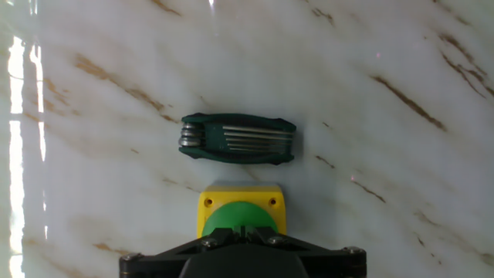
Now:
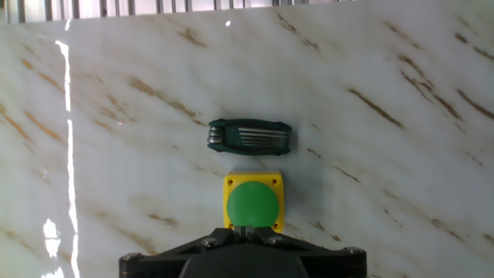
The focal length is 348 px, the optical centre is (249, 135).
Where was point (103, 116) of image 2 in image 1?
[37, 106]
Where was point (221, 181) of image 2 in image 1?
[195, 199]
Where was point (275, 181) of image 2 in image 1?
[273, 201]
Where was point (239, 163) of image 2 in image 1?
[222, 174]
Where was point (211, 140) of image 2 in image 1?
[185, 141]
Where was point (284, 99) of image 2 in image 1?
[285, 88]
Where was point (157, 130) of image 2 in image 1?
[110, 127]
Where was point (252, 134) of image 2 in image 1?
[241, 135]
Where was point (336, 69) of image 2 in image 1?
[355, 50]
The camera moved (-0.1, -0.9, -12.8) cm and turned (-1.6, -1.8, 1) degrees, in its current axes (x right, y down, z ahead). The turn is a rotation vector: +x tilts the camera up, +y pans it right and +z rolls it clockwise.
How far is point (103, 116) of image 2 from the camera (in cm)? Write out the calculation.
Same point in image 1: (37, 106)
Lens distortion: small
Corrected for the turn = (37, 106) rotated by (1.6, 1.8, -1) degrees = (51, 100)
Shift in x = 51 - 103 = -52 px
Pixels from centre = 51 - 249 = -198 px
Depth = (focal length * move right - pixels from centre * move ahead) / shift = (348 * (-0.1) - (-198) * (-12.8)) / (-52) = (-34.8 - 2534.4) / (-52) = -2569.2 / (-52) = 49.4 cm
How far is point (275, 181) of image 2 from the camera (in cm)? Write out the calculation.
Same point in image 1: (273, 201)
Lens distortion: small
Corrected for the turn = (273, 201) rotated by (1.6, 1.8, -1) degrees = (285, 191)
Shift in x = 285 - 275 = 10 px
Pixels from centre = 285 - 249 = 36 px
Depth = (focal length * move right - pixels from centre * move ahead) / shift = (348 * (-0.1) - 36 * (-12.8)) / 10 = (-34.8 - (-460.8)) / 10 = 426 / 10 = 42.6 cm
